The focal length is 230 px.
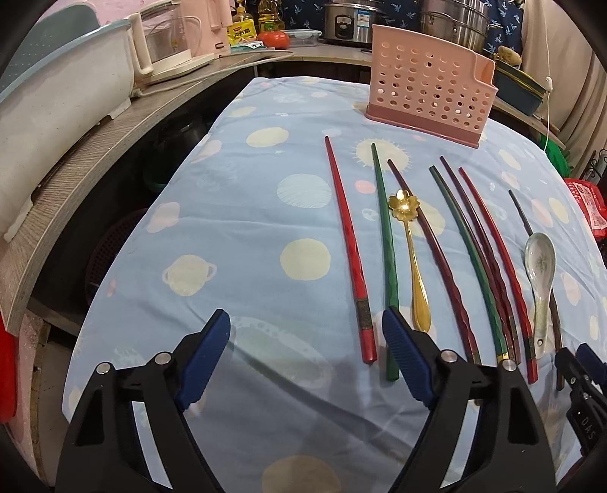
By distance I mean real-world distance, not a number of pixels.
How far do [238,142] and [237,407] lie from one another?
0.908ft

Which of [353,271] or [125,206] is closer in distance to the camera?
[353,271]

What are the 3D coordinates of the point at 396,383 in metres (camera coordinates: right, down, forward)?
(0.055, 0.081, 0.113)

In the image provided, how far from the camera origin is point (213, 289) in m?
0.153

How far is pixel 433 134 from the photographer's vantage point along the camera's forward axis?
0.888 feet

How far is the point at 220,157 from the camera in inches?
9.74

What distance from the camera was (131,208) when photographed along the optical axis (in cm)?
48.5

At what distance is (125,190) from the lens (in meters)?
0.482

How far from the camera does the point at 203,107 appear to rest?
0.489 metres

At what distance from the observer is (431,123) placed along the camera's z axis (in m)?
0.264

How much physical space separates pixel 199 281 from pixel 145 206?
486mm

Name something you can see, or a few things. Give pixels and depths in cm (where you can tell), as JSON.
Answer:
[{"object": "grey counter", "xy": [76, 159]}, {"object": "pink perforated utensil holder", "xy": [428, 90], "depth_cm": 22.6}, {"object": "white ceramic spoon", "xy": [540, 276]}, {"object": "white dish rack", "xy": [49, 99]}, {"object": "gold flower spoon", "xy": [411, 261], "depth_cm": 16.0}, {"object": "blue dotted tablecloth", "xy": [227, 235], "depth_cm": 18.0}]

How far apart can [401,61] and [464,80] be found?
89 millimetres

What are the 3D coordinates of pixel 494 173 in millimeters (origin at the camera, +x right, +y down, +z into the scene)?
(258, -98, 225)

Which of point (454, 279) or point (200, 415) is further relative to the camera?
point (454, 279)

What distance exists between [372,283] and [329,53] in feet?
2.316

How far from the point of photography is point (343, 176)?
21.7 centimetres

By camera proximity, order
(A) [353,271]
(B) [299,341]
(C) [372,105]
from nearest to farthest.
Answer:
(B) [299,341], (A) [353,271], (C) [372,105]
